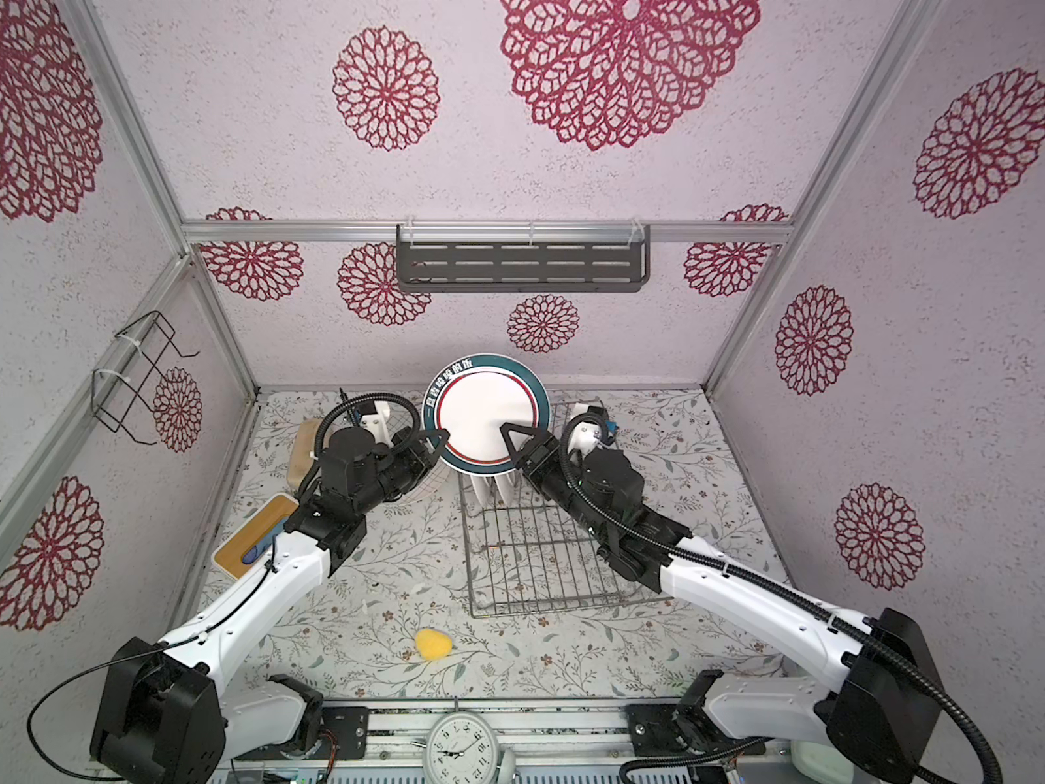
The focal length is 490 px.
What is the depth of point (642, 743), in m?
0.749
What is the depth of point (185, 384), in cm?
99.7
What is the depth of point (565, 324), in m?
1.150
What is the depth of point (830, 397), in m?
0.902
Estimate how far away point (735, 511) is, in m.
1.017
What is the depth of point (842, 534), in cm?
86.8
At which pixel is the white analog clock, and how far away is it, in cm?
(461, 747), 71.0 cm
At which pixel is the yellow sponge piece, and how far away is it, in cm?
(433, 645), 82.8 cm
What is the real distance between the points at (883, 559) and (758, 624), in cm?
49.4
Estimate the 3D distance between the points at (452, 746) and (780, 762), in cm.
50.6
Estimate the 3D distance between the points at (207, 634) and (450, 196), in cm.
81.0
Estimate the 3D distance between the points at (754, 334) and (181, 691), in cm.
123.5
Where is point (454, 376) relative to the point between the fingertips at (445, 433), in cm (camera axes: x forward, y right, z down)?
1.3, 1.4, -9.1
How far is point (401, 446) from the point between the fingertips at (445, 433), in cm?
10.7
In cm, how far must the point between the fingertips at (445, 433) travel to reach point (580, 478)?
25.9
